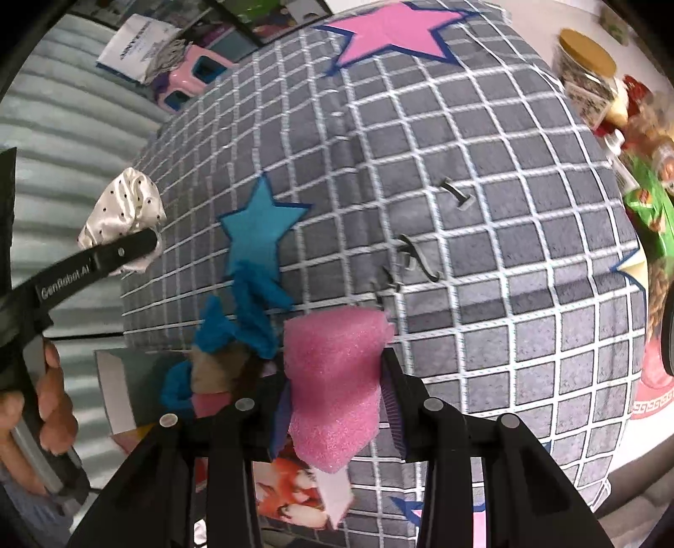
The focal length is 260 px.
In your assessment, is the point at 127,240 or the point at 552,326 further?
the point at 552,326

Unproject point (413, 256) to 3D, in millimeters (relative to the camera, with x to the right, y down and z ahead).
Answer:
(59, -25, 201)

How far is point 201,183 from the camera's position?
31.4 centimetres

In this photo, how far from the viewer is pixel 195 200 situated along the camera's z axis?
31.7 centimetres

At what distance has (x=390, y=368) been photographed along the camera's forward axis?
0.328ft

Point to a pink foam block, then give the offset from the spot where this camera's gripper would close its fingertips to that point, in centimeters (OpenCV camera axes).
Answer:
[332, 380], offset (-0.4, -0.3, -3.8)

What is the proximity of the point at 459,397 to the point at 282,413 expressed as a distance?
161 mm

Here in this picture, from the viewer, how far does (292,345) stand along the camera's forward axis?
95 millimetres

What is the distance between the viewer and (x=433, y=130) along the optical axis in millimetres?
193

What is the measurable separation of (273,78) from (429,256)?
1.079 ft

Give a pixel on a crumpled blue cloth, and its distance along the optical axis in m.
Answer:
[248, 311], 0.219 m

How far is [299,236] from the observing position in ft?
0.802

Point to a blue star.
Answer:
(260, 223)

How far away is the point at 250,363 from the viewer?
21.0 cm

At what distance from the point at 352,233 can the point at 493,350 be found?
0.153 meters

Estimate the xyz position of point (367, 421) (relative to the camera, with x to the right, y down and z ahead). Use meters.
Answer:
(0.013, 0.063, 0.111)

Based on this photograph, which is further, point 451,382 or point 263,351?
point 263,351

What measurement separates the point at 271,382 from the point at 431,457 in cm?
6.4

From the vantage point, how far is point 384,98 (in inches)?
8.29

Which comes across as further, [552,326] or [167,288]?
[167,288]
